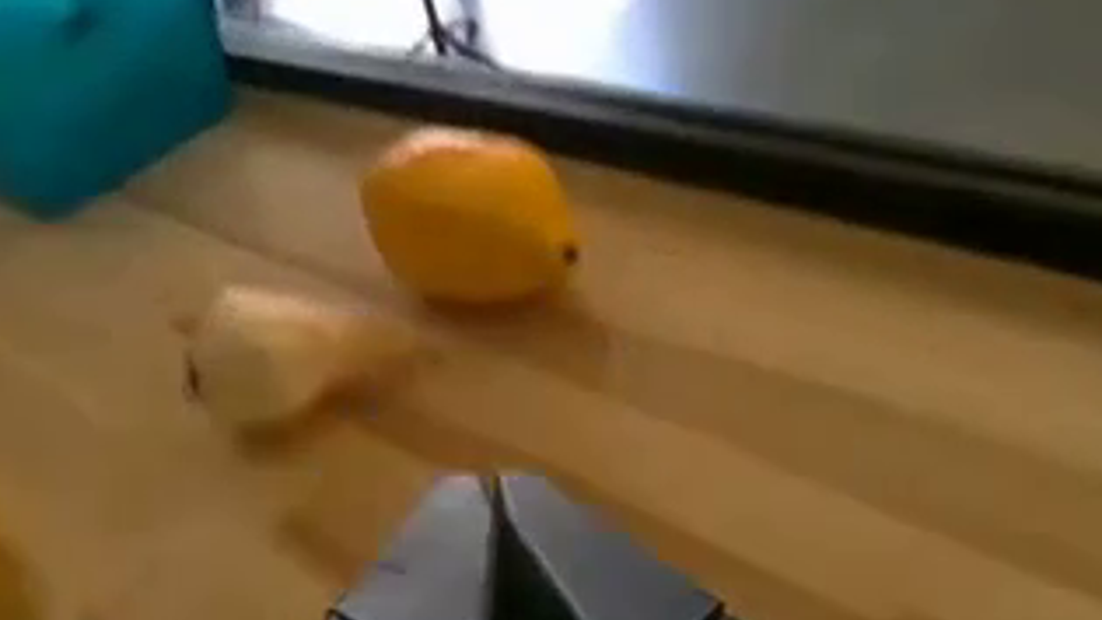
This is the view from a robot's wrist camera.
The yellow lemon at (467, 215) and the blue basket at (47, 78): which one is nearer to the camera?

The yellow lemon

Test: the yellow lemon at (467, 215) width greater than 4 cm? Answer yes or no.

Yes

